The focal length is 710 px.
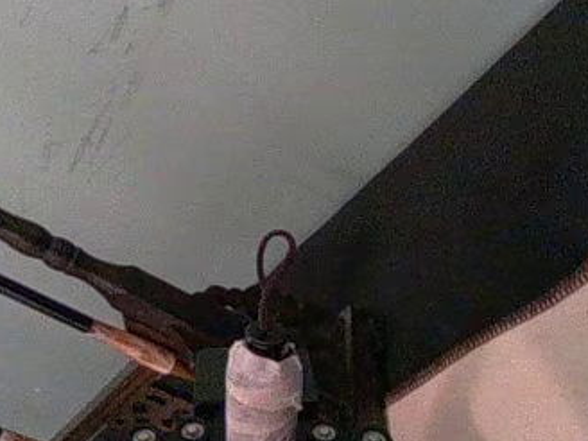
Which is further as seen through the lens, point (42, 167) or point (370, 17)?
point (42, 167)

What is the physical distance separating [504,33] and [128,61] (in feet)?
0.68

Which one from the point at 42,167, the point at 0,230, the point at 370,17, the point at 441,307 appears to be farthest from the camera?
the point at 42,167

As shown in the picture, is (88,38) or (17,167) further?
(17,167)

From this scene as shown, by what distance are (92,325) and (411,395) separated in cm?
14.0

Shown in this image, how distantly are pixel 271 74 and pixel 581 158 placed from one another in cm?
17.3

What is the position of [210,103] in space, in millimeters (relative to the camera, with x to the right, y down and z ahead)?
(-50, -70, 414)

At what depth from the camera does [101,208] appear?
18.95 inches

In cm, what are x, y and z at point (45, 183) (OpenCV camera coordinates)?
(-16.8, -2.4, 46.5)

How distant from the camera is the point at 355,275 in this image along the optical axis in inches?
16.00

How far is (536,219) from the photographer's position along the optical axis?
30.5 centimetres

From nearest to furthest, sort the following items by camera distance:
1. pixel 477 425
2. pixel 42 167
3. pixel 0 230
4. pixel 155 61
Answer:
pixel 0 230
pixel 477 425
pixel 155 61
pixel 42 167

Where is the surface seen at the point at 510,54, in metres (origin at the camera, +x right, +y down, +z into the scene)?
(0.112, -0.087, 0.372)

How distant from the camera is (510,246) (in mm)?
311

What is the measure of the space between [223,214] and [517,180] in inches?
8.41

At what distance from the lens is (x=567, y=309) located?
0.875ft

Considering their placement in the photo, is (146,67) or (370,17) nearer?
(370,17)

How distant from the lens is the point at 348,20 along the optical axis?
1.221 ft

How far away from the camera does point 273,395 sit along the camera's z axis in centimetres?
13.2

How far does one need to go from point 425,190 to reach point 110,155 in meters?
0.20

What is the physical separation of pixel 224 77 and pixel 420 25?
0.367ft

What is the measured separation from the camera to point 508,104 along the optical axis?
0.35 meters

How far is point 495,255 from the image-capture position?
1.040 ft
